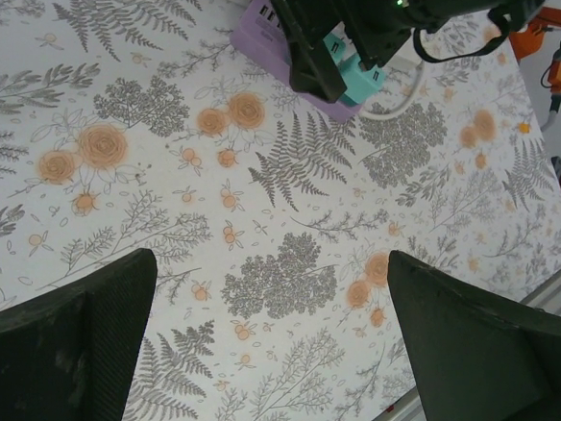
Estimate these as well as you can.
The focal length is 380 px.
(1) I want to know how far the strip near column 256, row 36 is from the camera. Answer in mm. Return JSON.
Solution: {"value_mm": 375}
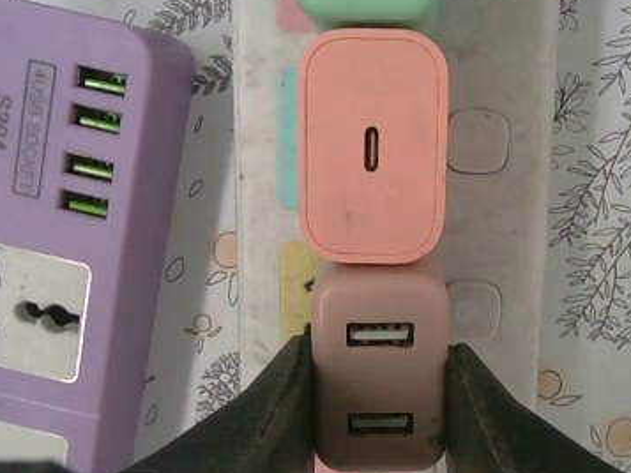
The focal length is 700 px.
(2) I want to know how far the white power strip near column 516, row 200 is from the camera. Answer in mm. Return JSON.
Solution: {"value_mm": 167}
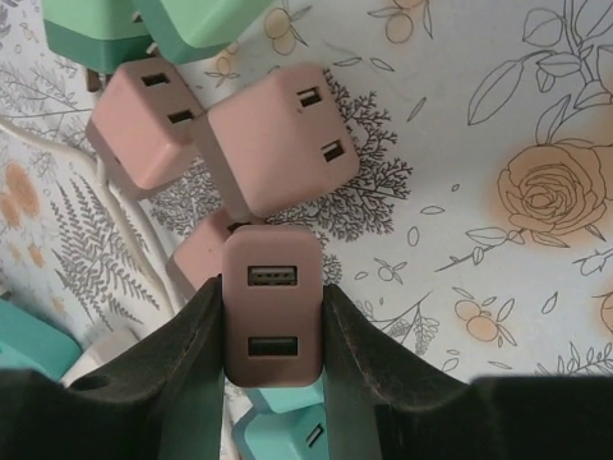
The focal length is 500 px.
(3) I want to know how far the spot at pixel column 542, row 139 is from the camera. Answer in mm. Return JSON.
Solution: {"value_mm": 134}
